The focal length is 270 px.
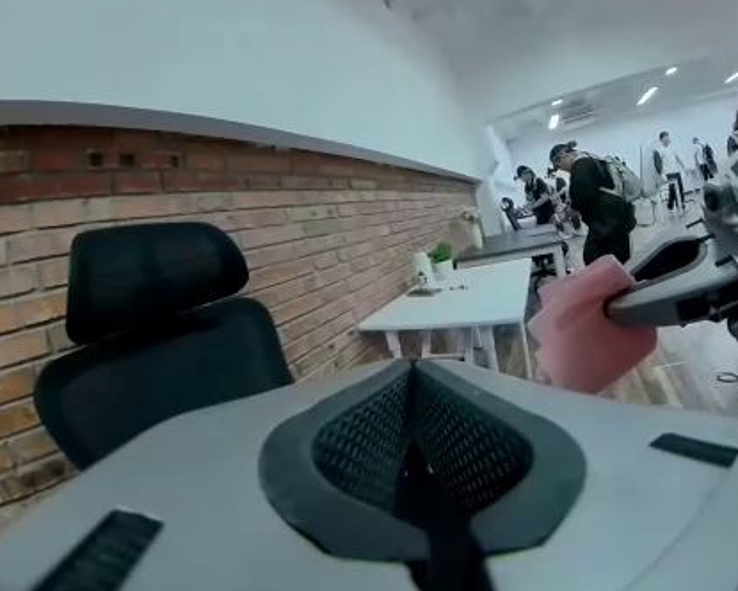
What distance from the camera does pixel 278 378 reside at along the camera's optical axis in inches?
28.15

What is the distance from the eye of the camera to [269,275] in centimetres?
81.9

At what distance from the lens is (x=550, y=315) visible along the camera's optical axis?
0.194m

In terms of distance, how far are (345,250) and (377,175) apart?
1.647ft

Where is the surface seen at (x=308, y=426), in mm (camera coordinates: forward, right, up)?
(75, -17, -36)

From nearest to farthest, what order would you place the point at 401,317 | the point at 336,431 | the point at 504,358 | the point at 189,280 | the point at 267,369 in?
the point at 336,431 < the point at 189,280 < the point at 267,369 < the point at 401,317 < the point at 504,358

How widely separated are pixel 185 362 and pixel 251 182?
0.544 meters

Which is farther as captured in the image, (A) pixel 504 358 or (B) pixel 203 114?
(A) pixel 504 358

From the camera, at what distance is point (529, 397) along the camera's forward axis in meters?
0.074

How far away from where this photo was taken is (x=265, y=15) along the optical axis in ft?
1.936

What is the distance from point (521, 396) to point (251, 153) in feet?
3.094

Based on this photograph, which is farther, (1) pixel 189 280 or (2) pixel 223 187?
(2) pixel 223 187

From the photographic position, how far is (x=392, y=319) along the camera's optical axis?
110.9 cm

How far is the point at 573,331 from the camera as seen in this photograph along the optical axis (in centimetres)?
18.1

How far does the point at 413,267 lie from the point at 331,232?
24.57 inches

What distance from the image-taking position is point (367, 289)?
3.848 ft

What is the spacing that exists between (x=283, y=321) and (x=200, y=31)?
873mm

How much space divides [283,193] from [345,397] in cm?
90.9

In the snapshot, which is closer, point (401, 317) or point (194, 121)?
point (194, 121)

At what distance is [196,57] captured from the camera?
46.6 cm

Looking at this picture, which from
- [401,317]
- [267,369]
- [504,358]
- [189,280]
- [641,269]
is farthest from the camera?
[504,358]

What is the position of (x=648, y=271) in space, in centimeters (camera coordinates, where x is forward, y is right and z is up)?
(15.9, 23.6, 0.6)

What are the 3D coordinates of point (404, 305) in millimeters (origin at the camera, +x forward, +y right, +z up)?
(1230, 160, -47)
